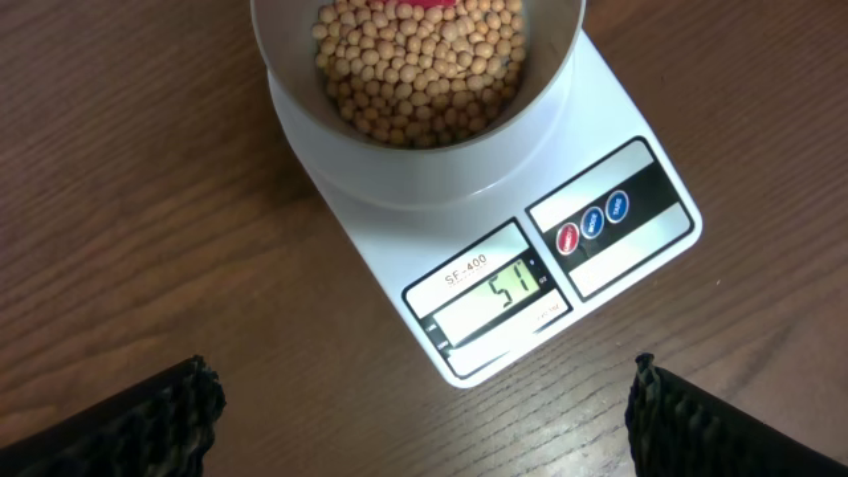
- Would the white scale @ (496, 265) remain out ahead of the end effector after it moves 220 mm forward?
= no
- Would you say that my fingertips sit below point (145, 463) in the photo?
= no
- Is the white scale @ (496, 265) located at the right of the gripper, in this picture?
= yes
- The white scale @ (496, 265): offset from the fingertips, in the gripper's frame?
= 34 mm to the right; 32 mm down; 113 mm forward
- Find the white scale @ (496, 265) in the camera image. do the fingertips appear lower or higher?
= lower
